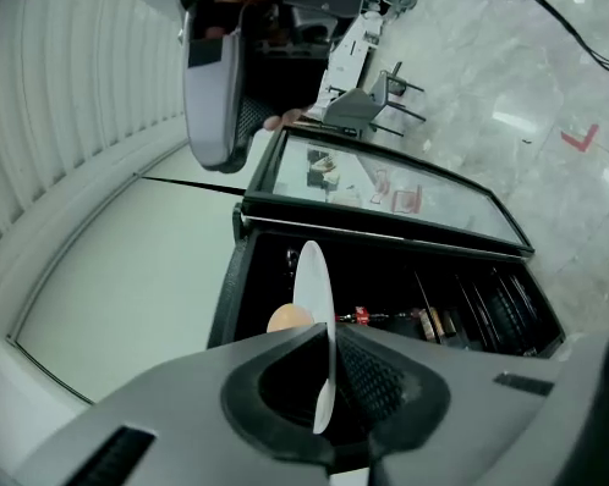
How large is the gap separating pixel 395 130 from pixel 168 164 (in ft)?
9.085

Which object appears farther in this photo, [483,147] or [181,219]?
[181,219]

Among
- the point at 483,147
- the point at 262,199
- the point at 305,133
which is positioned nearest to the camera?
the point at 262,199

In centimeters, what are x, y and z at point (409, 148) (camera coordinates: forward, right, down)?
(150.0, 100.7, -93.3)

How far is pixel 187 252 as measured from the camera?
1189 mm

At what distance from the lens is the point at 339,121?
1407 mm

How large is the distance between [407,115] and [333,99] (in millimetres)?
1352

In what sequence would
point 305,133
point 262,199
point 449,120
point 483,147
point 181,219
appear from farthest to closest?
1. point 181,219
2. point 449,120
3. point 483,147
4. point 305,133
5. point 262,199

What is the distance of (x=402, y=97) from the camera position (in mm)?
1566

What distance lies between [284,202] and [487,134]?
130.4 cm

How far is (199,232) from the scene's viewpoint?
133.7 cm

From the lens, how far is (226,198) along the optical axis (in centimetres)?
171.3

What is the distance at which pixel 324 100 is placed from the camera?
236.2 cm

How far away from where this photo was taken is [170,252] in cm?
115.6

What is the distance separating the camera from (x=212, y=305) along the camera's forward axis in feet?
3.167

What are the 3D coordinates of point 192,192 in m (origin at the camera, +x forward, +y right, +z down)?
(1.679, -1.111, -0.484)

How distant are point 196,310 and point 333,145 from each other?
1014 mm

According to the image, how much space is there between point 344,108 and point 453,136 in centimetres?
86.9

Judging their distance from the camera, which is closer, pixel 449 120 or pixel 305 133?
pixel 305 133

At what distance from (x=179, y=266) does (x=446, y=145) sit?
80.56 inches

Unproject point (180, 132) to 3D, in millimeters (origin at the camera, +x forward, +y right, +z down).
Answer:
(2237, -1864, -1574)

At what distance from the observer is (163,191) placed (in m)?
1.609

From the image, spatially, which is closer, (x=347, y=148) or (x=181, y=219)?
(x=347, y=148)
